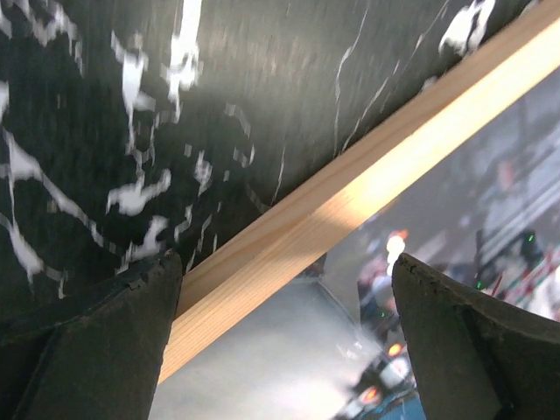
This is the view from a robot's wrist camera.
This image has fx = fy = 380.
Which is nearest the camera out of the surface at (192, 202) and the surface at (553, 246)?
the surface at (192, 202)

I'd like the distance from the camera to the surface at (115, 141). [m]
about 0.126 metres

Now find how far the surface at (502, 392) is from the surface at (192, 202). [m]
about 0.113 metres

